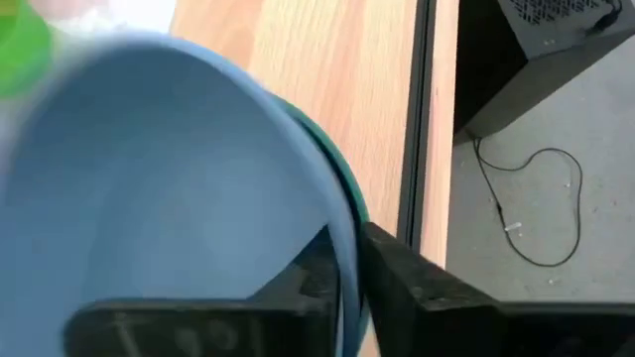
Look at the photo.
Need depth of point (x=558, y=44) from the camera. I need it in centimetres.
61.0
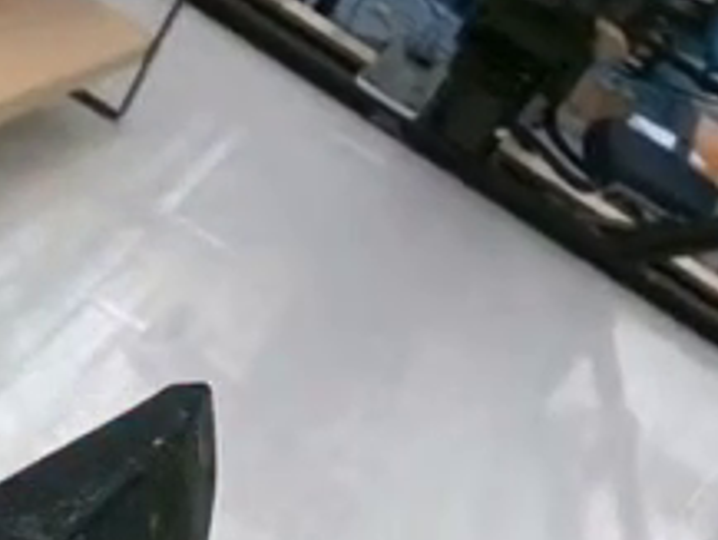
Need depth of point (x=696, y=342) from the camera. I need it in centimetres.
74.7
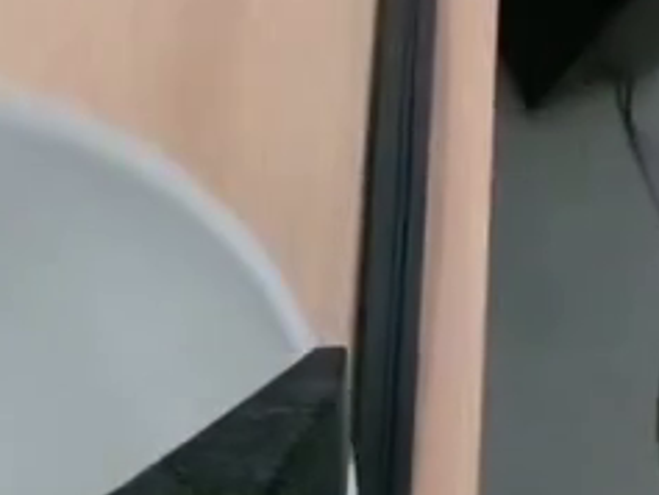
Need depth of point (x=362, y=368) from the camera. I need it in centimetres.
27.7
